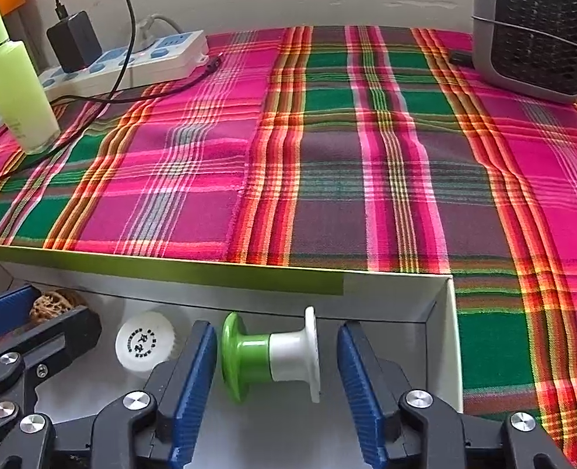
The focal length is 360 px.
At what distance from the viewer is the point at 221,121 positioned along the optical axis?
25.3 centimetres

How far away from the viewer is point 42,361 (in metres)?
0.096

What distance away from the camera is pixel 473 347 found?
13.0 cm

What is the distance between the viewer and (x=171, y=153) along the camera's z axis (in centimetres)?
23.5

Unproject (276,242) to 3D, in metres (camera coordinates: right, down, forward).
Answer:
(-0.006, 0.004, 0.175)

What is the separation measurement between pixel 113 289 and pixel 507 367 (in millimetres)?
180

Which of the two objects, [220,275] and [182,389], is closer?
[182,389]

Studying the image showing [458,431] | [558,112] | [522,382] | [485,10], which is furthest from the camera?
[558,112]

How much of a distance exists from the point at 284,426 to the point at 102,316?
0.335ft

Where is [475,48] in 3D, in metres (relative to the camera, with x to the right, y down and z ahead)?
(0.161, -0.159, 0.248)

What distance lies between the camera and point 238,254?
17.3 centimetres

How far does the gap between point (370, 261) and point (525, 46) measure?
22.8 cm

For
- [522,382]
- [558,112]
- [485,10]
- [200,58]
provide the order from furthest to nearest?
[200,58], [558,112], [485,10], [522,382]

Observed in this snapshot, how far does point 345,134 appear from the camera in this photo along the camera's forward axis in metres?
0.224

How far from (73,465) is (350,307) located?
0.355 feet

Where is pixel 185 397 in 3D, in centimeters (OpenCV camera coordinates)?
(-2.5, 4.0, 8.0)

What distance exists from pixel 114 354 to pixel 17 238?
13.6 centimetres

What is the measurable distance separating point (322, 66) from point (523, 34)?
0.180 m

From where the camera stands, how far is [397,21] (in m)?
0.419

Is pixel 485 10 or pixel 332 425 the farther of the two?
pixel 485 10

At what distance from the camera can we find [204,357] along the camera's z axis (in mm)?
101

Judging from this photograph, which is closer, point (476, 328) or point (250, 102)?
point (476, 328)

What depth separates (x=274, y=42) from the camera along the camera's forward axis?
13.61 inches
